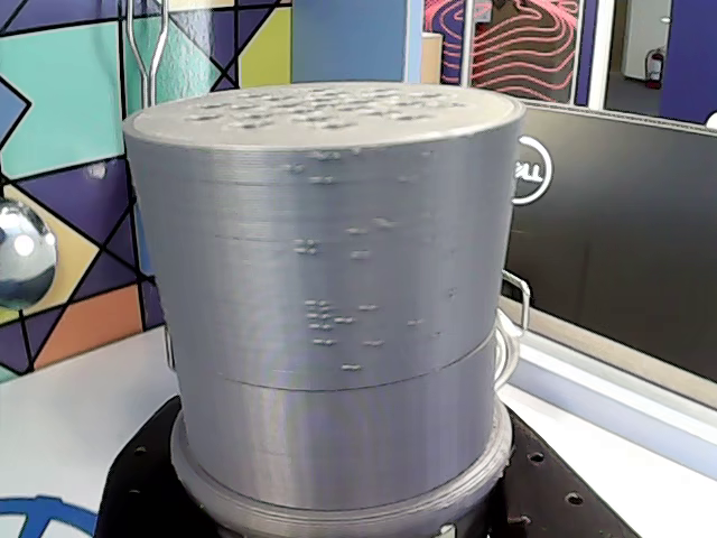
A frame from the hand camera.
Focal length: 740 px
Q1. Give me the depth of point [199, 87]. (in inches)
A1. About 11.8in.

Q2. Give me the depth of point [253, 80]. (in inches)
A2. About 12.5in.

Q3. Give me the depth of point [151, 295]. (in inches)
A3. About 12.5in.

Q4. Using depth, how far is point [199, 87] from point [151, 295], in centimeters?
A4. About 9.2cm.

